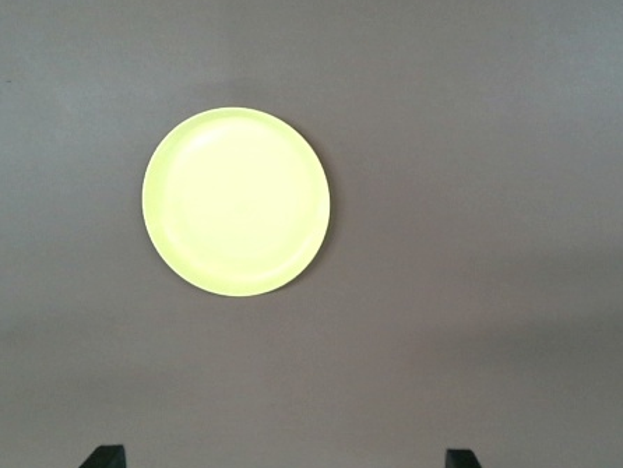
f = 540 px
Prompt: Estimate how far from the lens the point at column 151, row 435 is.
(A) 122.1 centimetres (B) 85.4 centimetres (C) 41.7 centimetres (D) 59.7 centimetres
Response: D

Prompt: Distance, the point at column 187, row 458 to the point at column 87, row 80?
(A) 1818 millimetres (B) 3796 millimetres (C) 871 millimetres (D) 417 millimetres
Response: D

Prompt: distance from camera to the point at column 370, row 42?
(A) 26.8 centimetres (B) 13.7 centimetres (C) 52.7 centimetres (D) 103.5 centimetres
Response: C

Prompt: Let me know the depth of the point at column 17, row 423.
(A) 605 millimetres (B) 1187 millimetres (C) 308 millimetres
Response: A

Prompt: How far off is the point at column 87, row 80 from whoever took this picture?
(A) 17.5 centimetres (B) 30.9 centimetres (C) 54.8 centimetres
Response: C

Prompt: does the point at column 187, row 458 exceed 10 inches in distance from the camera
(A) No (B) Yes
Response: B

